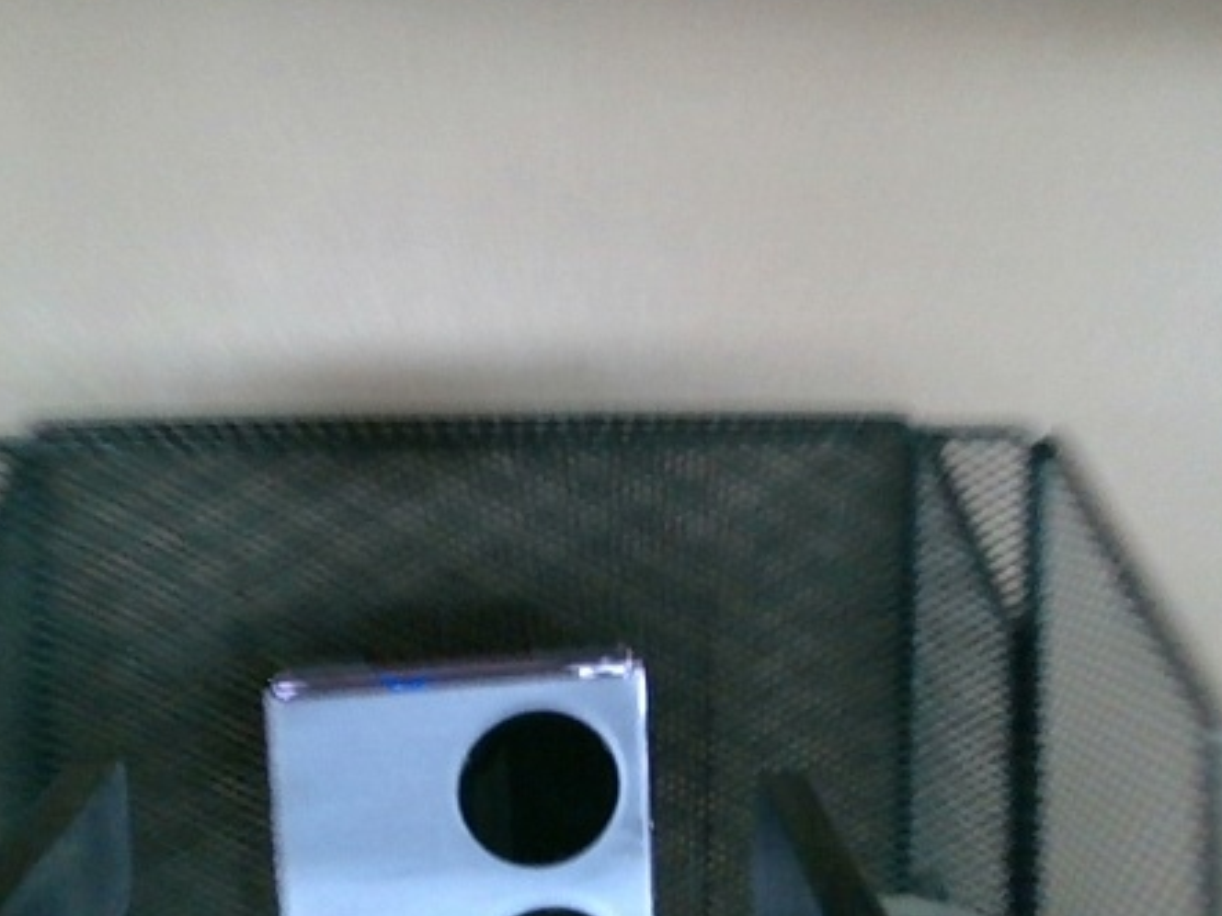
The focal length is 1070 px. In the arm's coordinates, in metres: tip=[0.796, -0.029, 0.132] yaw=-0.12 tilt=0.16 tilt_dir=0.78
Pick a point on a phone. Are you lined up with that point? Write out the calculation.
Phone: pixel (462, 801)
Spot straight below the gripper: (439, 709)
Offset right in the picture ~ 0.003 m
Offset up in the picture ~ -0.019 m
Picture right, in the arm's axes = (cos(yaw), sin(yaw)) = (cos(-0.12), sin(-0.12)) = (0.993, -0.120)
Picture up, in the arm's axes = (-sin(yaw), cos(yaw)) = (0.120, 0.993)
Move = offset right * picture right + offset up * picture up = 0.003 * (0.993, -0.120) + (-0.019) * (0.120, 0.993) = (0.001, -0.019) m
Target = tip + move = (0.796, -0.029) + (0.001, -0.019) = (0.797, -0.048) m
Length of the move = sqrt(0.001**2 + (-0.019)**2) = 0.019 m
Lined up (within 0.02 m)? 0.019 < 0.02, so yes
